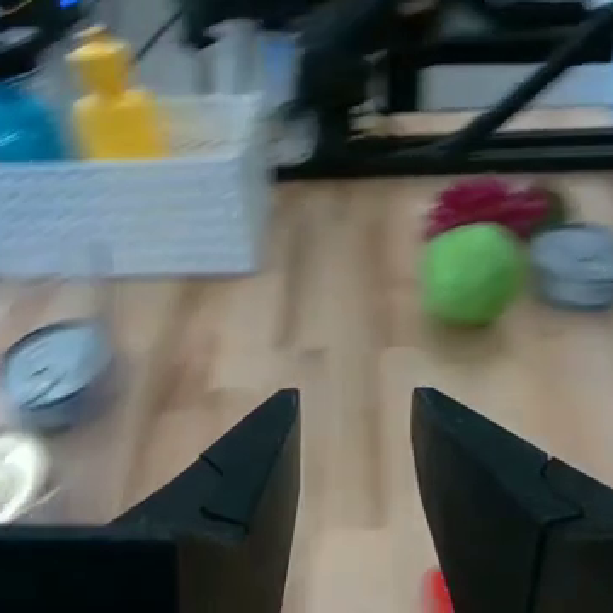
Which side border of the image, right or left, has more space between it and the green apple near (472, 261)? -> left
If the gripper needs to reach the green apple, does it go left or right from the camera's viewpoint? -> right
